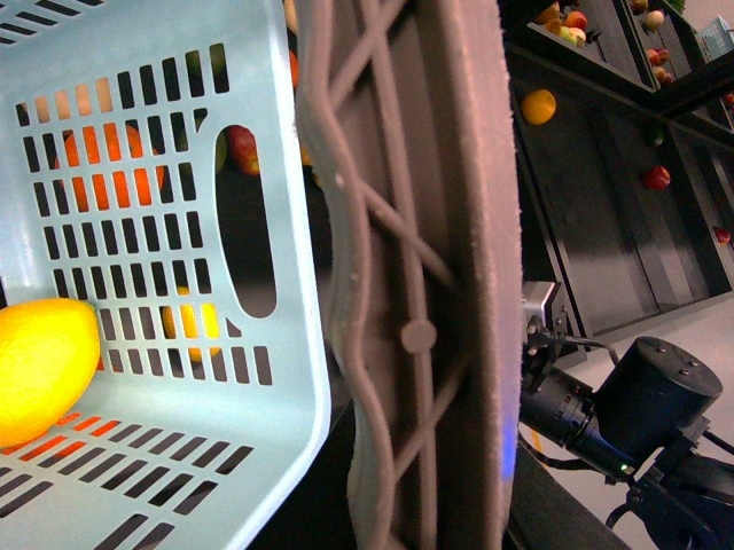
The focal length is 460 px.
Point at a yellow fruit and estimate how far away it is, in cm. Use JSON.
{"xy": [39, 367], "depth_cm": 25.4}
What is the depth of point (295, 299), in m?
0.238
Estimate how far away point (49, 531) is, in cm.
20.7
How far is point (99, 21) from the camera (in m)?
0.248
